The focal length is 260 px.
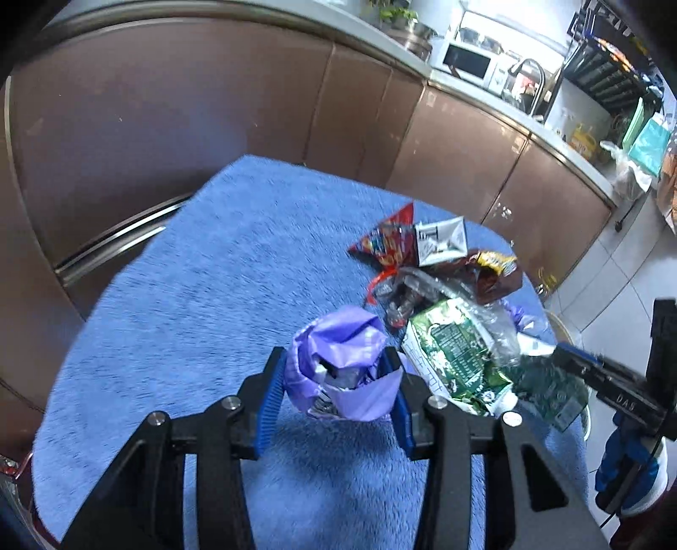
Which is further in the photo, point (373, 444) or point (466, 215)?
point (466, 215)

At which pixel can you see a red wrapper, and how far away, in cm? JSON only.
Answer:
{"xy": [389, 246], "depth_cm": 27.3}

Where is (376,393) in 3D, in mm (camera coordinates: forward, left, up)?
(85, -15, -38)

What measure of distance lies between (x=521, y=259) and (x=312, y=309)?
3.365 feet

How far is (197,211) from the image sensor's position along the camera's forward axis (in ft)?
1.002

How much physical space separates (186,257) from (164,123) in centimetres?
21.5

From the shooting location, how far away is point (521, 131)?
637 millimetres

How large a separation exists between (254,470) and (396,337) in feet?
0.569

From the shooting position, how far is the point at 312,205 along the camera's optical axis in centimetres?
37.2

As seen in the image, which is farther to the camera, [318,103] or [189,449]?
[318,103]

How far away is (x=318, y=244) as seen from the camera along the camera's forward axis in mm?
314

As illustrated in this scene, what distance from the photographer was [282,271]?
0.271 meters

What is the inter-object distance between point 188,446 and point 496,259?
27.2cm

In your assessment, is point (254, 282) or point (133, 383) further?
point (254, 282)

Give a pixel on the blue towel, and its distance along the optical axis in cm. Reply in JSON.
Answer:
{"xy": [191, 296], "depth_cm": 22.0}

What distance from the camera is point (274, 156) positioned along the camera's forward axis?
1.616ft

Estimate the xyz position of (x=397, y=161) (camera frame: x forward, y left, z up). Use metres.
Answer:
(1.013, -0.270, 0.532)

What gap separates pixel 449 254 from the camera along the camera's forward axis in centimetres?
23.2

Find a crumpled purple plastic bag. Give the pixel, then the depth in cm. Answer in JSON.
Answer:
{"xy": [343, 360], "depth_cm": 10.9}

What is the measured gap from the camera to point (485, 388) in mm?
186
